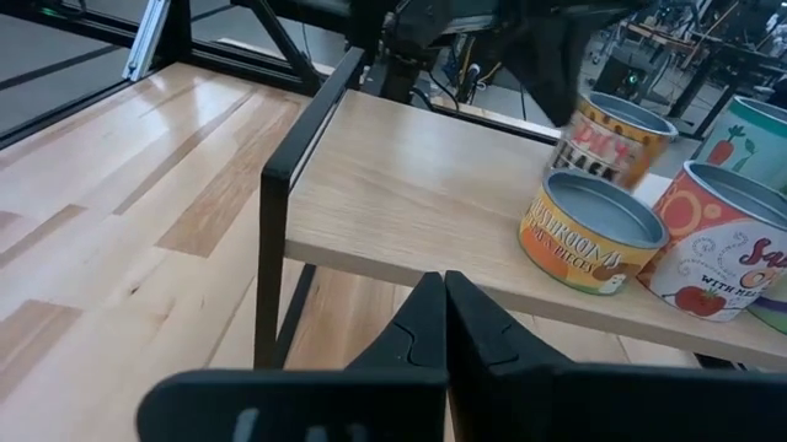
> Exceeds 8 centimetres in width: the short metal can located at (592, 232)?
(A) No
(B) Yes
(A)
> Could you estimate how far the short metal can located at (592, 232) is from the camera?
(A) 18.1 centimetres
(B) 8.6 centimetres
(A)
